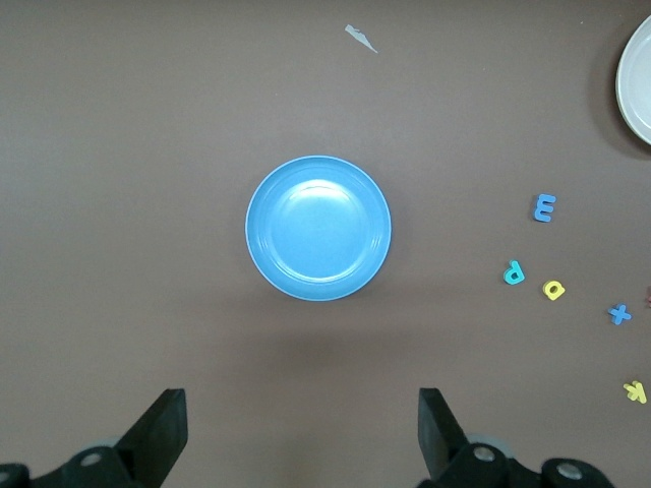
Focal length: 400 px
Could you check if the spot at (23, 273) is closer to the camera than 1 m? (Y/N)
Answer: Y.
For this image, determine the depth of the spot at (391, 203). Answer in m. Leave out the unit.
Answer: 0.551
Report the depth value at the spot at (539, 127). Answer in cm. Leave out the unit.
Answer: 53.9
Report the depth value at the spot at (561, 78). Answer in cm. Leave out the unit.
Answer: 53.2
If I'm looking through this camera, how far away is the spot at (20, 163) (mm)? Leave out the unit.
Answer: 549
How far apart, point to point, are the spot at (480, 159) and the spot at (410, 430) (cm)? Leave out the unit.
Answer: 40.6
